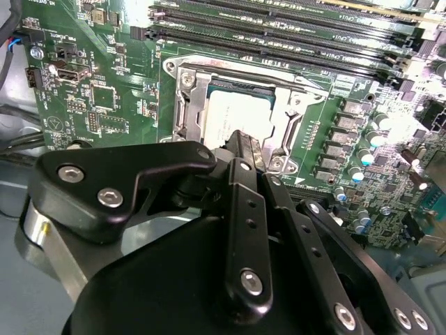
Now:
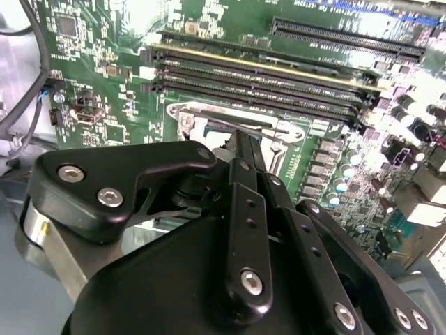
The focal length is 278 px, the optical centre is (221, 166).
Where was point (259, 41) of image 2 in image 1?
out of view
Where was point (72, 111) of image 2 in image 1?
[51, 66]
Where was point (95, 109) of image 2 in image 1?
[79, 66]
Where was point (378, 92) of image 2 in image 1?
[421, 32]
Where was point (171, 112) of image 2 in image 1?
[169, 69]
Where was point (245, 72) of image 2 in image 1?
[257, 14]
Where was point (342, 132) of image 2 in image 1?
[370, 91]
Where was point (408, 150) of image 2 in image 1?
out of view
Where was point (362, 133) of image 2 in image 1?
[397, 88]
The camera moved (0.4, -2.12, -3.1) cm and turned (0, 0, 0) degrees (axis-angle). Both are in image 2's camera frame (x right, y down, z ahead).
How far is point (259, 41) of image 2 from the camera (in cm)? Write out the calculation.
In image 1: out of view, so can't triangulate
Estimated depth ≈ 17.3 cm
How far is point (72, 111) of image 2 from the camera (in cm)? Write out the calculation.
In image 1: (51, 66)
Lens distortion: small
With the camera's turn undone = (51, 66) rotated by (0, 0, 0) degrees = (51, 66)
Shift in y = 66 - 111 = -45 px
Pixels from centre = 66 - 166 = -100 px
Depth = (focal length * move down - pixels from centre * move ahead) / shift = (278 * (-2.12) - (-100) * (-3.1)) / (-45) = (-589.36 - 310) / (-45) = -899.36 / (-45) = 20.0 cm
